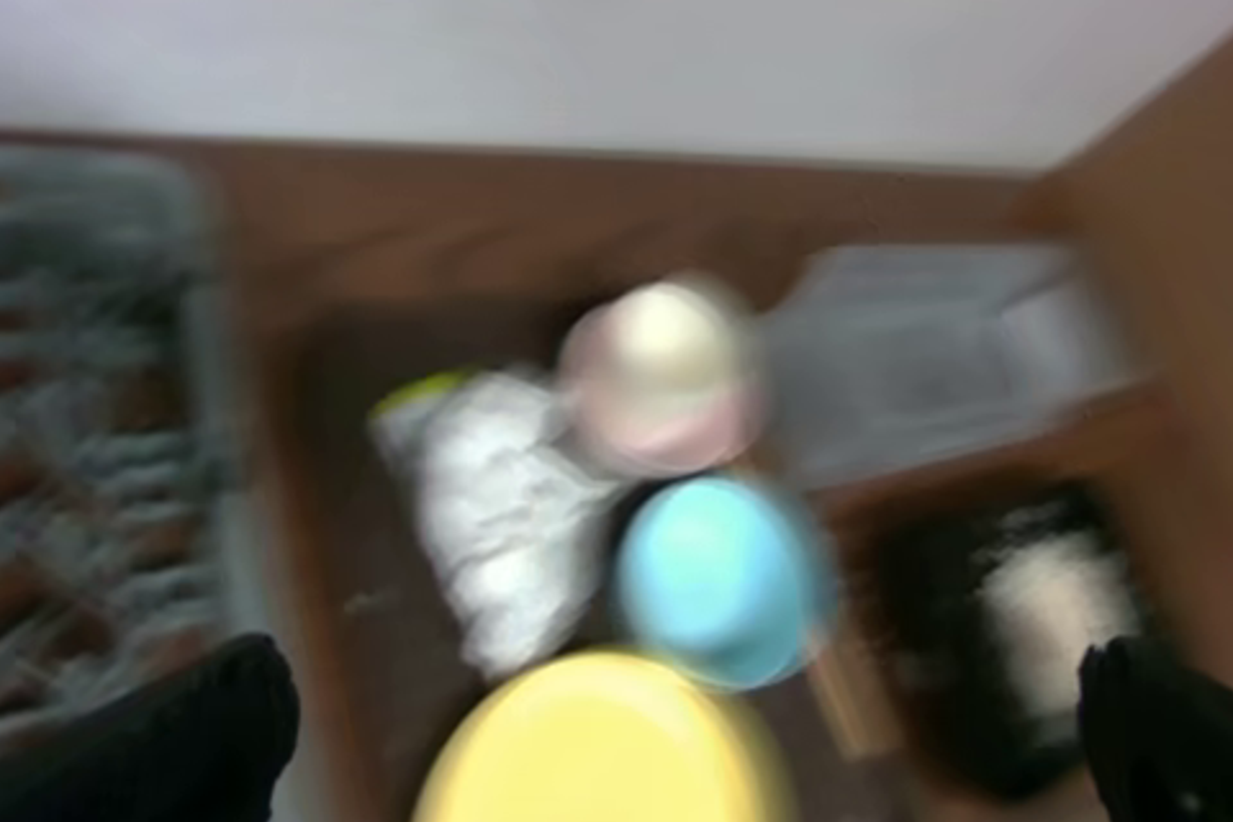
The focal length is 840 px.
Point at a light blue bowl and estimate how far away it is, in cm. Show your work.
Pixel: (720, 566)
Endpoints: (625, 541), (820, 621)
Span in the image = √((820 − 625)² + (621 − 541)²) = 211 px
Physical span ≈ 12.6 cm
Distance = focal length × physical span / span in the image = 840 × 12.6 / 211 = 50.2 cm
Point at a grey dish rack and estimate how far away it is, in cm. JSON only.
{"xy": [47, 499], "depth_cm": 37.2}
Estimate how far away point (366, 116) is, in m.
0.541
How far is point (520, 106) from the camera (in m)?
0.583
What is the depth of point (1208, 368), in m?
0.904
